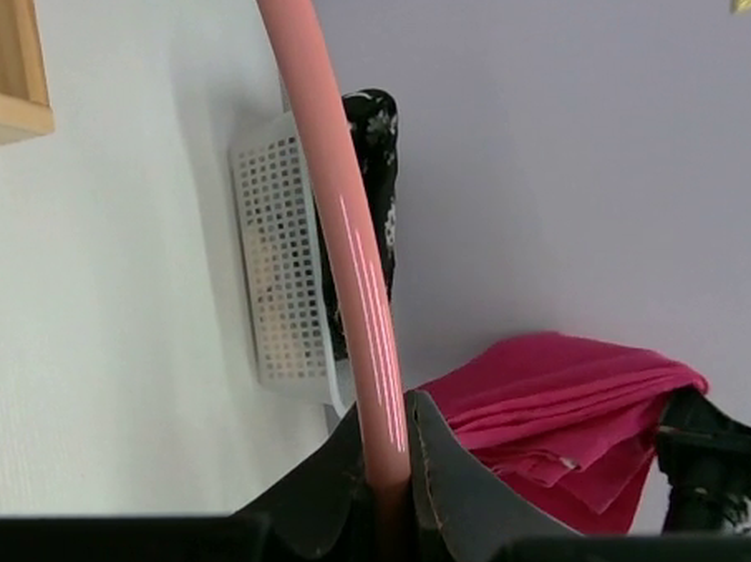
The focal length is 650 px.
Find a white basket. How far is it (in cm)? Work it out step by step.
Position in the image: (299, 367)
Opposite edges: (253, 134), (310, 399)
Span in pixels = √((310 − 253)² + (399 − 134)²) = 271 px
Actual span ≈ 29.0 cm
Depth = focal length × actual span ÷ span in pixels = 650 × 29.0 ÷ 271 = 69.6 cm
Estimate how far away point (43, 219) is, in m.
0.448
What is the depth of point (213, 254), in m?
0.661
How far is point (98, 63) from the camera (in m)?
0.523
